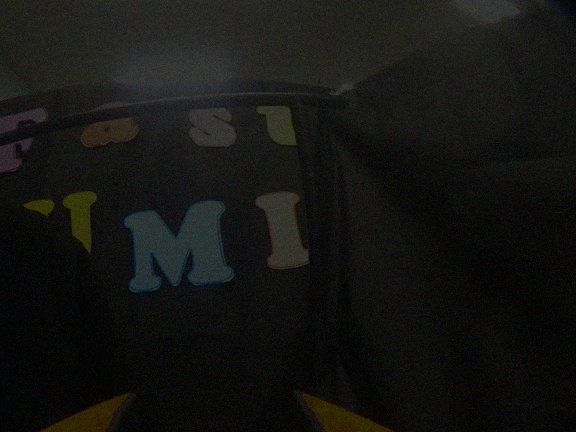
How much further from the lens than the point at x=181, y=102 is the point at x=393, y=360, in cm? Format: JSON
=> {"value_cm": 45.5}
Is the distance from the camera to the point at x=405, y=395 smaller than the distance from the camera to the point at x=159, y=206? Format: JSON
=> {"value": true}
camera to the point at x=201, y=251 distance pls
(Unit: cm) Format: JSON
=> {"value_cm": 92.1}
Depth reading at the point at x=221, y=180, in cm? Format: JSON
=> {"value_cm": 103.2}
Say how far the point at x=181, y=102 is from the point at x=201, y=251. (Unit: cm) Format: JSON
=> {"value_cm": 70.9}
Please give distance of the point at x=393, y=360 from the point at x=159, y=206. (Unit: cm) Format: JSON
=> {"value_cm": 88.2}
